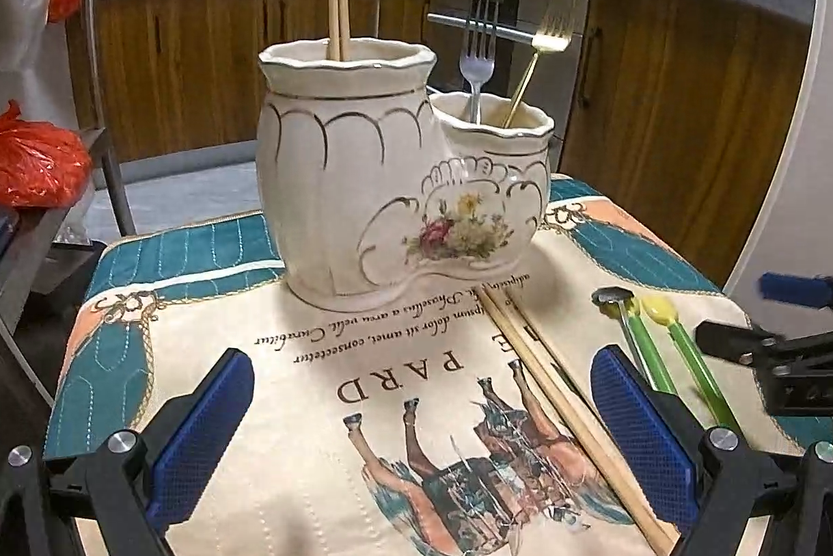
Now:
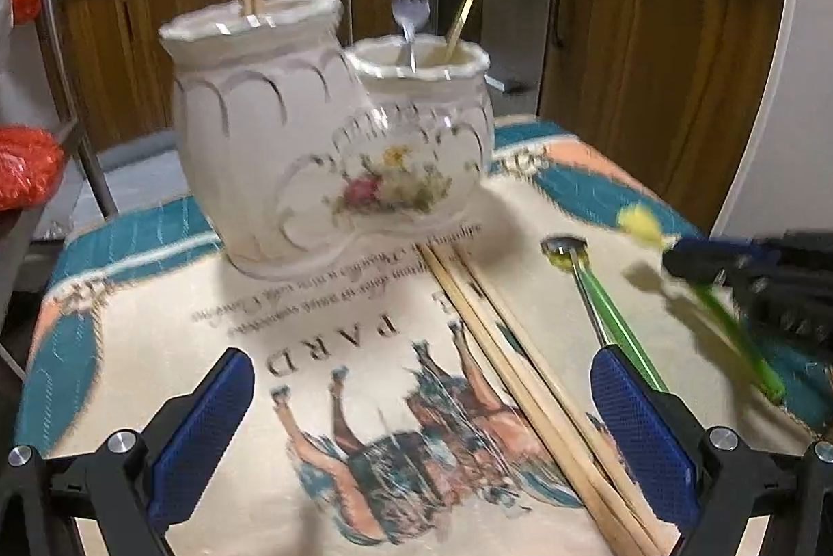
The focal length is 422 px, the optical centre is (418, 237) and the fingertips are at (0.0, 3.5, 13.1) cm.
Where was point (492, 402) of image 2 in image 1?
[551, 433]
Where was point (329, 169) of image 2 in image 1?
[413, 211]
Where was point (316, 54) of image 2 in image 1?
[411, 100]
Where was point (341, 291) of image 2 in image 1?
[405, 327]
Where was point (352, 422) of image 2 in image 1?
[427, 449]
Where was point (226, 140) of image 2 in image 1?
[321, 172]
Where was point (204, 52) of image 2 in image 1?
[307, 83]
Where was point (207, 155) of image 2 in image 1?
[298, 184]
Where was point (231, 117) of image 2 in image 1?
[331, 150]
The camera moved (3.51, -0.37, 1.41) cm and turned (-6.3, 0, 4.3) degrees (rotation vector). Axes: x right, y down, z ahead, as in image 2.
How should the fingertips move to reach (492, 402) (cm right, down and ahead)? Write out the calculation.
Match in image 1: (551, 433)
Lens distortion: too large to triangulate
Estimated depth: about 16.2 cm
Right of the camera: about 3.0 cm
Down from the camera: about 6.8 cm
From the fingertips = (right, down, depth) - fingertips = (3.0, 6.8, 16.2) - (0.0, 3.5, 13.1) = (3.0, 3.3, 3.1) cm
Between the fingers? no
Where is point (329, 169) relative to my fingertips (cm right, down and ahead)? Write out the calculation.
Match in image 1: (413, 211)
Lens distortion: small
Without the rotation = (413, 211) rotated by (6.3, 0, -4.3) degrees = (409, 164)
Parallax in x = 409 - 329 = 80 px
Pixels from centre = 409 - 418 = -9 px
Depth = (focal length * move right - pixels from centre * move ahead) / parallax = (422 * 3.51 - (-9) * 1.41) / 80 = (1481.22 - (-12.69)) / 80 = 1493.91 / 80 = 18.7 cm
Right of the camera = (x - centre x) * depth / focal length = (329 - 418) * 18.7 / 422 = -3.9 cm
Down from the camera = (y - centre y) * depth / focal length = (169 - 237) * 18.7 / 422 = -3.0 cm
From the fingertips = (right, down, depth) - fingertips = (-3.9, -3.0, 18.7) - (0.0, 3.5, 13.1) = (-3.9, -6.5, 5.6) cm
Between the fingers? no
